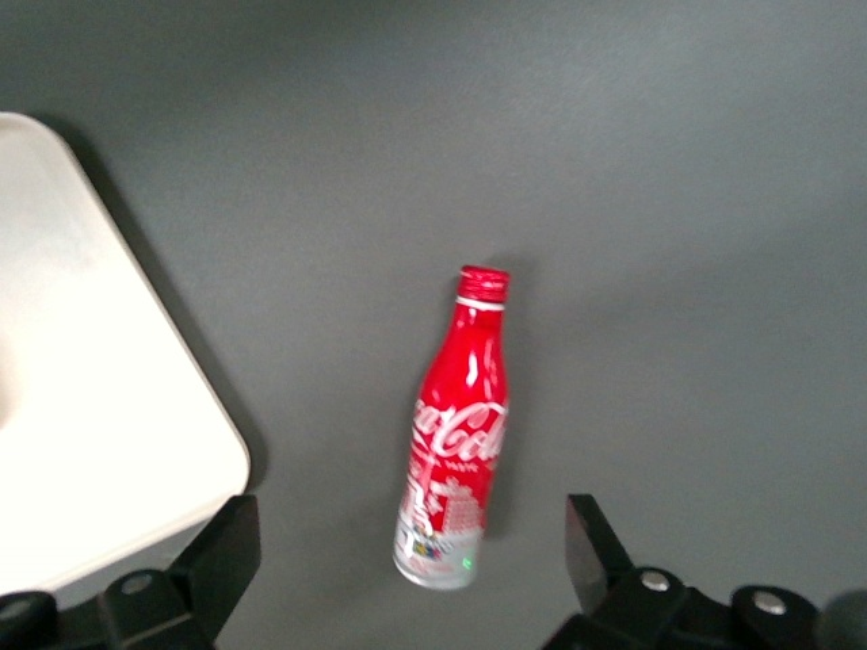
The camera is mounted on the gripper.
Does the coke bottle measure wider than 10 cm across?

No

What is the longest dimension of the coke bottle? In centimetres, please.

Approximately 19 cm

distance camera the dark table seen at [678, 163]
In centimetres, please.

Approximately 30 cm

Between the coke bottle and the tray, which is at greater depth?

The tray

